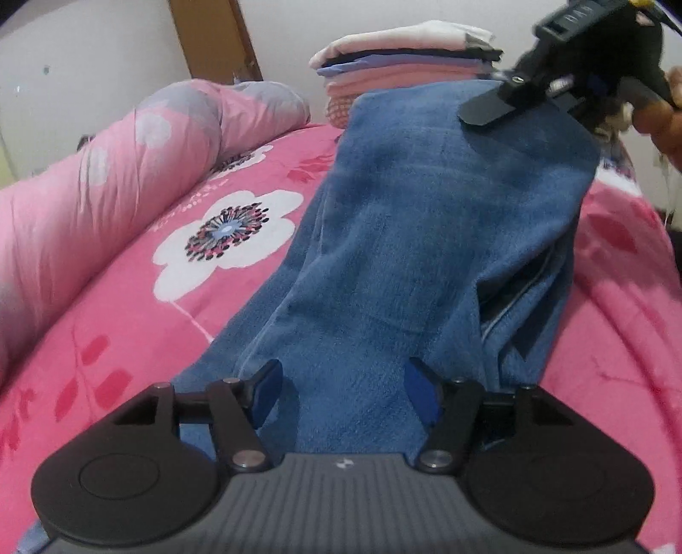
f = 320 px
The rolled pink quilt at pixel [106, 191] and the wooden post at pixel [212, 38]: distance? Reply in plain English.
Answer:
The 3D distance between the rolled pink quilt at pixel [106, 191] and the wooden post at pixel [212, 38] comes to 199.5 cm.
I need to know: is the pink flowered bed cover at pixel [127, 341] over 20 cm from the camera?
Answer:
Yes.
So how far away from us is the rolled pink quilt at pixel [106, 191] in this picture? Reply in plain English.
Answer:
Relative to the camera, the rolled pink quilt at pixel [106, 191] sits at a depth of 41.0 cm.
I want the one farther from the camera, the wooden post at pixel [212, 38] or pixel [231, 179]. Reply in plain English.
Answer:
From the camera's viewpoint, the farther of the wooden post at pixel [212, 38] and pixel [231, 179] is the wooden post at pixel [212, 38].
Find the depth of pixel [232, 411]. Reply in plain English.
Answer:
Relative to the camera, pixel [232, 411] sits at a depth of 8.1 cm.
